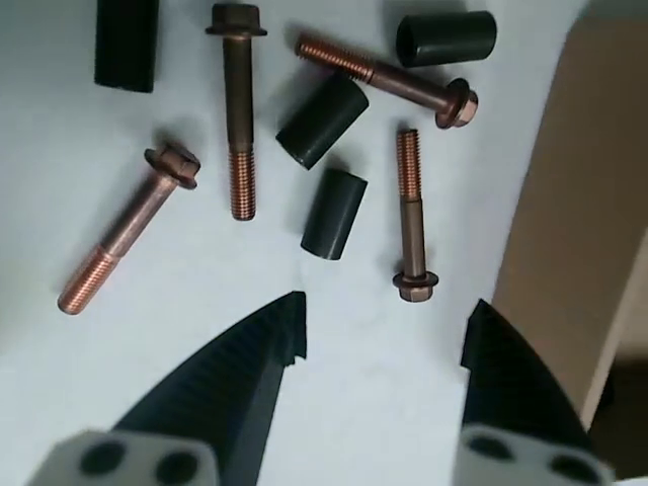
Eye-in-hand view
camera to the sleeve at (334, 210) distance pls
It's 17.7 cm away.
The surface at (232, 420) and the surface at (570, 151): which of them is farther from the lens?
The surface at (570, 151) sits farther back.
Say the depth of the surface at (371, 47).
17.9 cm, roughly.
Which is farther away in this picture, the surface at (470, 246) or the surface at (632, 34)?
My answer is the surface at (470, 246).
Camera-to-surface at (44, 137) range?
Depth: 15.4 cm.
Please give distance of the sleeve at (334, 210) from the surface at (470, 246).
~8.2 cm
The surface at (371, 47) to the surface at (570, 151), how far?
9.7 cm or so.
